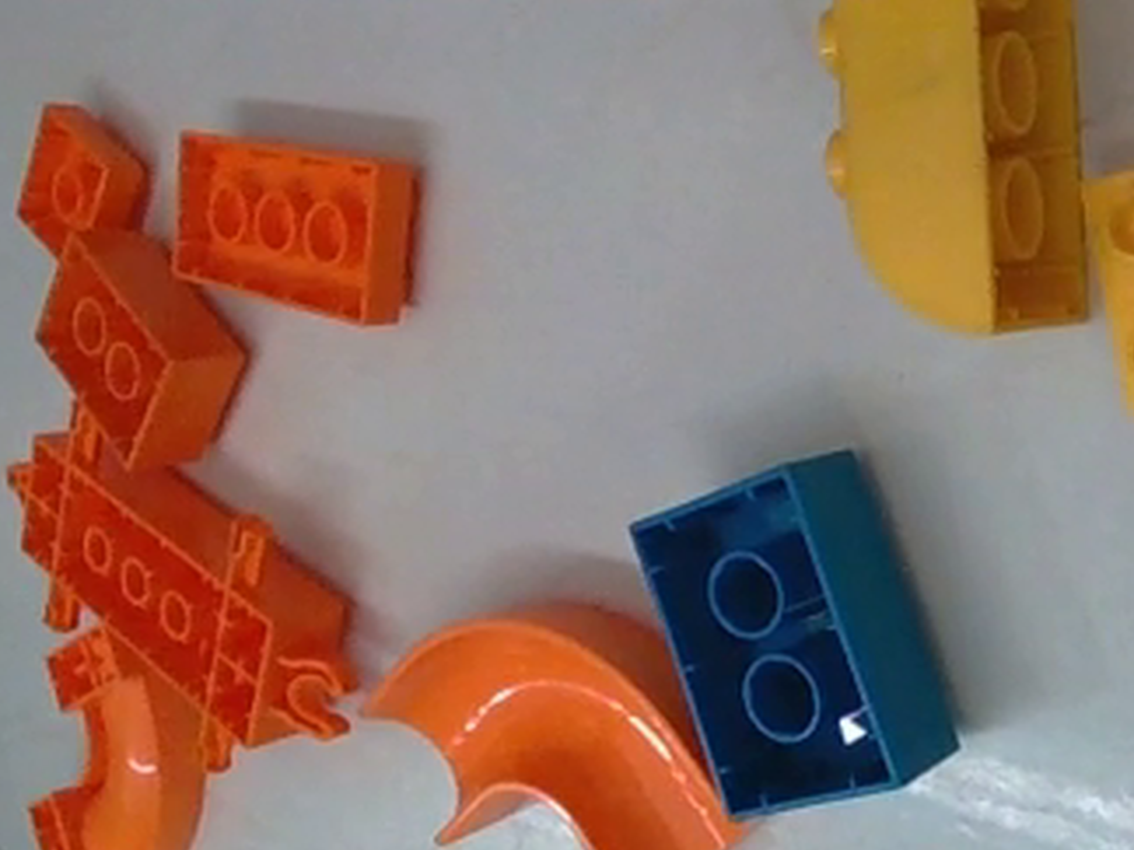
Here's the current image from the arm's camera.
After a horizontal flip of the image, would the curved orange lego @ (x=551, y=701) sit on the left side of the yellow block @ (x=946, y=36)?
No.
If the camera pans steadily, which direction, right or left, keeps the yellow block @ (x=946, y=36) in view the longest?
Right.
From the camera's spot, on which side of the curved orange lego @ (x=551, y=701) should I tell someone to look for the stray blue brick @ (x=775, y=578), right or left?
Right.
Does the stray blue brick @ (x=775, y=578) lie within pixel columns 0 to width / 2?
No.
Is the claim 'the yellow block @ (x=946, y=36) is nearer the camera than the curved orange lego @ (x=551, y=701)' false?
No.
